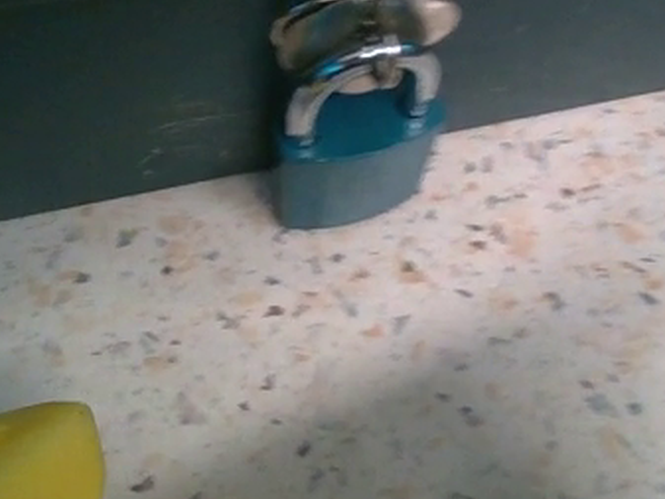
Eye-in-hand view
Prompt: Depth reading at the surface at (606, 38)?
(1) 2.7 cm (2) 11.2 cm (3) 23.0 cm (4) 5.5 cm
Response: (2) 11.2 cm

Prompt: Camera-to-surface at (656, 271) range?
(1) 9.2 cm (2) 13.2 cm
Response: (2) 13.2 cm

Prompt: What distance separates the surface at (356, 294) from the camera?
(1) 20.1 cm (2) 8.0 cm (3) 12.7 cm (4) 5.1 cm
Response: (3) 12.7 cm

Prompt: Give me the direct distance from the surface at (91, 231) to the surface at (356, 456).
(1) 1.3 cm (2) 2.6 cm (3) 5.5 cm
Response: (3) 5.5 cm

Prompt: Depth-wise, how much farther is the surface at (356, 456) than the surface at (85, 494)?
(1) 0.3 cm (2) 1.2 cm (3) 2.3 cm (4) 0.6 cm
Response: (3) 2.3 cm

Prompt: At what distance from the camera does the surface at (93, 480) appear?
(1) 6.1 cm (2) 16.2 cm (3) 9.9 cm
Response: (3) 9.9 cm

Prompt: Range to the surface at (91, 231)?
(1) 6.4 cm (2) 12.7 cm
Response: (2) 12.7 cm

Prompt: What is the distance between the surface at (356, 294) and the surface at (85, 494), measured point to point?
(1) 3.1 cm (2) 7.8 cm (3) 12.4 cm (4) 5.0 cm
Response: (4) 5.0 cm

